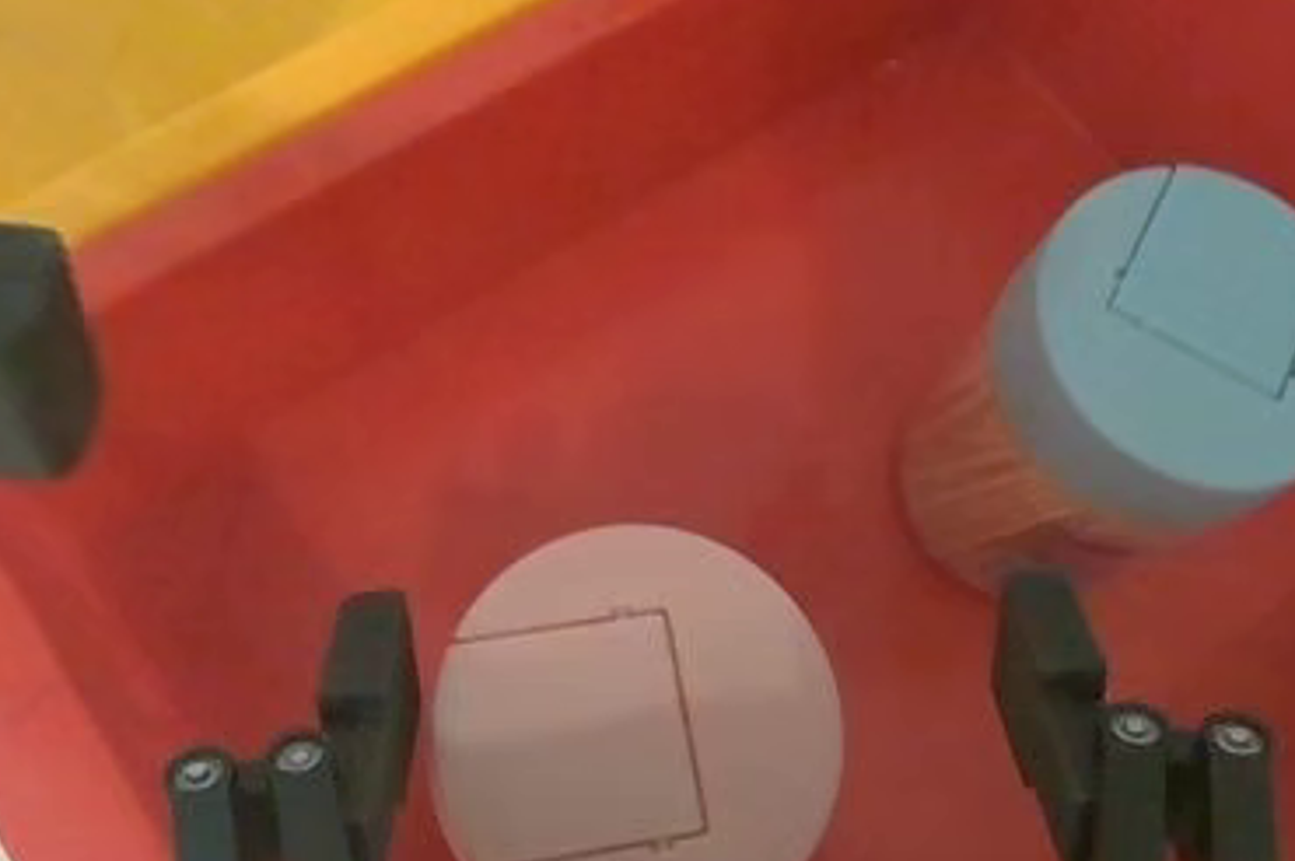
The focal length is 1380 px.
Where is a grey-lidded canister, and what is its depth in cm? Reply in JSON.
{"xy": [1170, 351], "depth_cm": 18.6}
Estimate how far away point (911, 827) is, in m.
0.239
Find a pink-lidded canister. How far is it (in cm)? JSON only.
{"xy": [638, 736], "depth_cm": 16.1}
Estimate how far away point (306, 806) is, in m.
0.139
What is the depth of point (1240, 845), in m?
0.133
